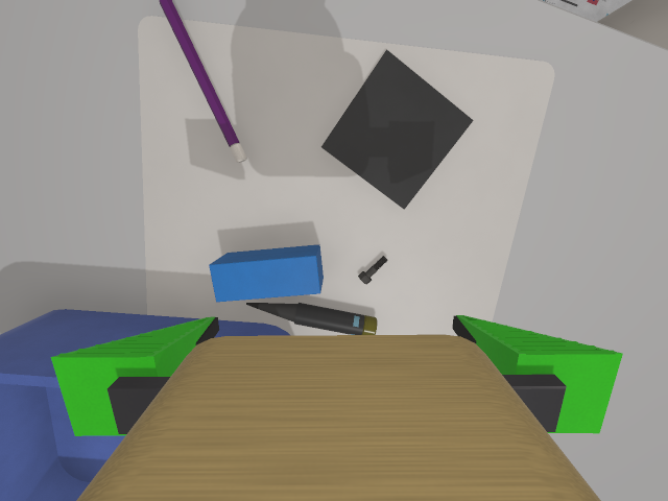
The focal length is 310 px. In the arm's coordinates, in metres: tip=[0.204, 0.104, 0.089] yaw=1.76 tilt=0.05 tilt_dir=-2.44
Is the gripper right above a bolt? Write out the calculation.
Bolt: pixel (372, 270)
Where the gripper would land: (338, 255)
Gap right in the picture ≈ 0.026 m
Gap up in the picture ≈ -0.011 m
Picture right, in the arm's axes = (cos(yaw), sin(yaw)) = (cos(1.76), sin(1.76)) = (-0.188, 0.982)
Picture up, in the arm's axes = (-sin(yaw), cos(yaw)) = (-0.982, -0.188)
Move = gap right * picture right + gap up * picture up = 0.026 * (-0.188, 0.982) + (-0.011) * (-0.982, -0.188) = (0.006, 0.028) m
Target = tip + move = (0.204, 0.104) + (0.006, 0.028) = (0.210, 0.132) m
Distance to move = sqrt(0.006^2 + 0.028^2) = 0.029 m
Lined up (within 0.02 m)? 0.029 >= 0.02, so no
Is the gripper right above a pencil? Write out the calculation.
Pencil: pixel (203, 79)
Where the gripper would land: (338, 255)
Gap right in the picture ≈ -0.095 m
Gap up in the picture ≈ 0.131 m
Picture right, in the arm's axes = (cos(yaw), sin(yaw)) = (cos(1.76), sin(1.76)) = (-0.188, 0.982)
Picture up, in the arm's axes = (-sin(yaw), cos(yaw)) = (-0.982, -0.188)
Move = gap right * picture right + gap up * picture up = -0.095 * (-0.188, 0.982) + 0.131 * (-0.982, -0.188) = (-0.111, -0.118) m
Target = tip + move = (0.204, 0.104) + (-0.111, -0.118) = (0.093, -0.014) m
Distance to move = sqrt((-0.111)^2 + (-0.118)^2) = 0.162 m
Lined up (within 0.02 m)? 0.162 >= 0.02, so no
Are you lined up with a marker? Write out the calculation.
Marker: pixel (321, 317)
Where the gripper would land: (338, 255)
Gap right in the picture ≈ -0.014 m
Gap up in the picture ≈ -0.047 m
Picture right, in the arm's axes = (cos(yaw), sin(yaw)) = (cos(1.76), sin(1.76)) = (-0.188, 0.982)
Picture up, in the arm's axes = (-sin(yaw), cos(yaw)) = (-0.982, -0.188)
Move = gap right * picture right + gap up * picture up = -0.014 * (-0.188, 0.982) + (-0.047) * (-0.982, -0.188) = (0.049, -0.005) m
Target = tip + move = (0.204, 0.104) + (0.049, -0.005) = (0.253, 0.099) m
Distance to move = sqrt(0.049^2 + (-0.005)^2) = 0.049 m
Lined up (within 0.02 m)? 0.049 >= 0.02, so no
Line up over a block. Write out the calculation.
Block: pixel (267, 273)
Where the gripper would land: (338, 255)
Gap right in the picture ≈ -0.051 m
Gap up in the picture ≈ -0.004 m
Picture right, in the arm's axes = (cos(yaw), sin(yaw)) = (cos(1.76), sin(1.76)) = (-0.188, 0.982)
Picture up, in the arm's axes = (-sin(yaw), cos(yaw)) = (-0.982, -0.188)
Move = gap right * picture right + gap up * picture up = -0.051 * (-0.188, 0.982) + (-0.004) * (-0.982, -0.188) = (0.014, -0.049) m
Target = tip + move = (0.204, 0.104) + (0.014, -0.049) = (0.218, 0.055) m
Distance to move = sqrt(0.014^2 + (-0.049)^2) = 0.051 m
Already lined up (within 0.02 m)? 0.051 >= 0.02, so no
